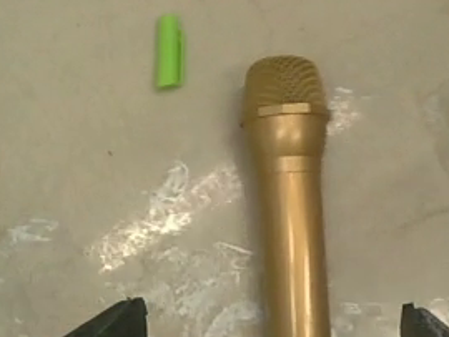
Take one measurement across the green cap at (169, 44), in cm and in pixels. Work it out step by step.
Real span ≈ 4.2 cm
Opposite edges: (169, 15), (169, 88)
Apparent span = 88 − 15 = 73 px
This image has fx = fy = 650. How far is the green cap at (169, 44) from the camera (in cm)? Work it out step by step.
Depth = focal length × real span ÷ apparent span = 650 × 4.2 ÷ 73 = 37.4 cm
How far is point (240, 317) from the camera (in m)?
0.354
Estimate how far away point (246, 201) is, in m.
0.364
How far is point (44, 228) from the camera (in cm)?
33.7
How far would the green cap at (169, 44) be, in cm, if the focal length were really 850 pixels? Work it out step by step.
Depth = focal length × real span ÷ apparent span = 850 × 4.2 ÷ 73 = 48.9 cm
